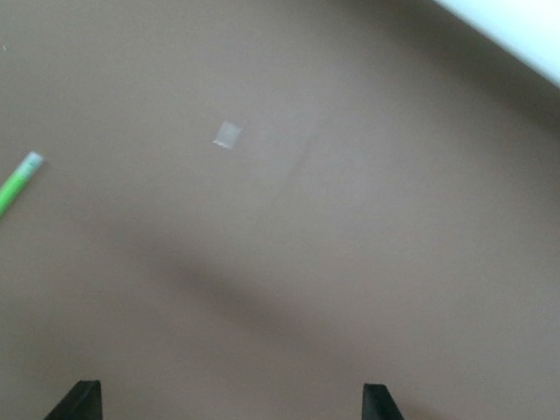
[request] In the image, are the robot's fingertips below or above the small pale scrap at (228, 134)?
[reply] below
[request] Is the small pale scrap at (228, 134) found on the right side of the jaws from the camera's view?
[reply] no
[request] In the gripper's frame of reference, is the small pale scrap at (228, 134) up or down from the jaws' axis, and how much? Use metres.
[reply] 0.14 up
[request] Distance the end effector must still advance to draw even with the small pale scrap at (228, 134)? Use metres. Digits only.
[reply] 0.42
